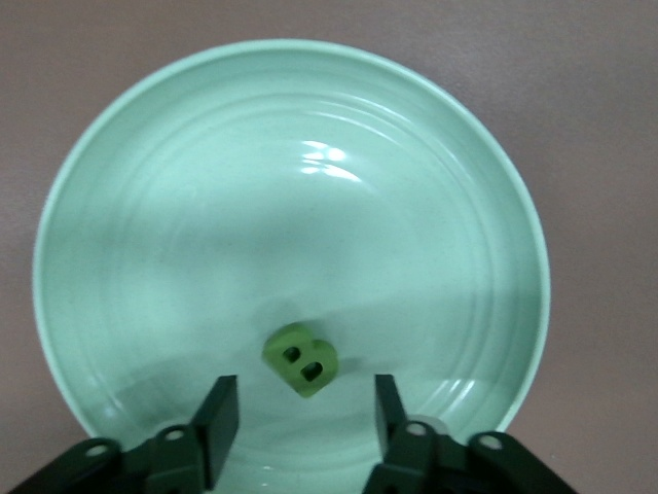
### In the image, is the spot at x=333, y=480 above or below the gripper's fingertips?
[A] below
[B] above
A

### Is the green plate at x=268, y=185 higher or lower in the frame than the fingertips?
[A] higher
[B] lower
A

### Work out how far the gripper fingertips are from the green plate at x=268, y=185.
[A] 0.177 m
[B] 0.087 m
B

